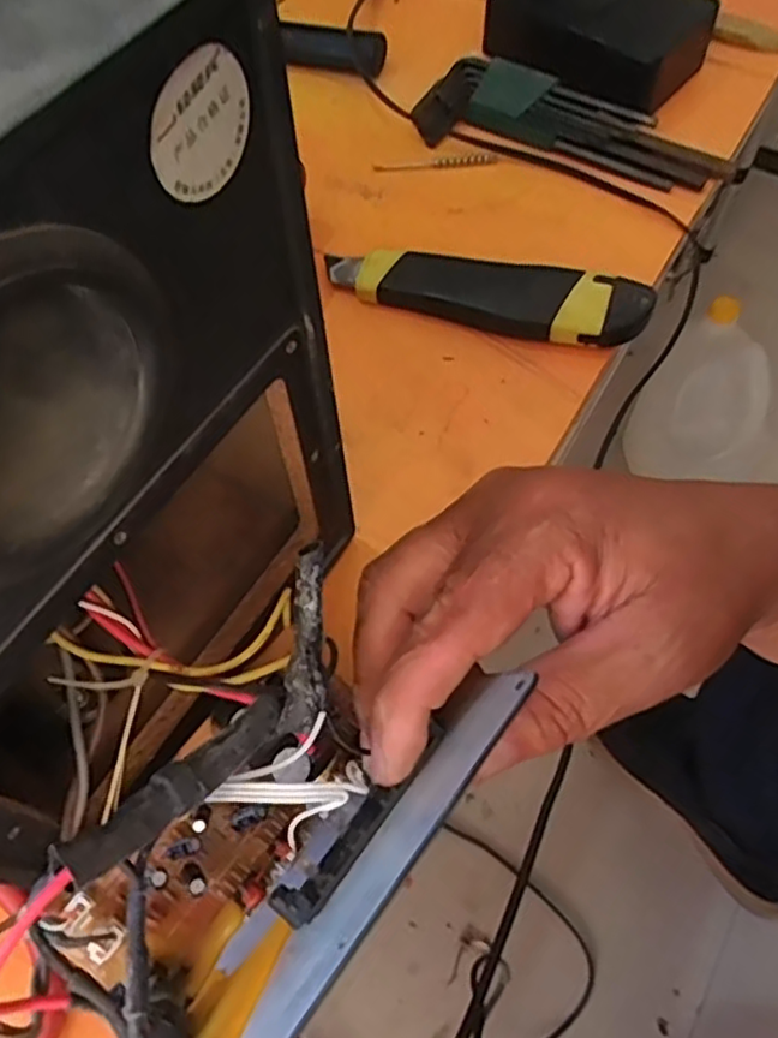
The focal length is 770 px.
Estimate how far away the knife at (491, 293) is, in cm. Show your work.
Edge pixels: (327, 278), (651, 316)
Physical size across the line of sight ≈ 16.1 cm
Size in the image = √((651 - 327)² + (316 - 278)²) = 326 px
Distance = focal length × physical size / size in the image = 770 × 16.1 / 326 = 38.0 cm
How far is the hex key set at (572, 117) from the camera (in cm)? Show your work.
Edge pixels: (413, 107), (731, 169)
Physical size across the line of sight ≈ 18.5 cm
Size in the image = √((731 - 413)² + (169 - 107)²) = 324 px
Distance = focal length × physical size / size in the image = 770 × 18.5 / 324 = 44.0 cm
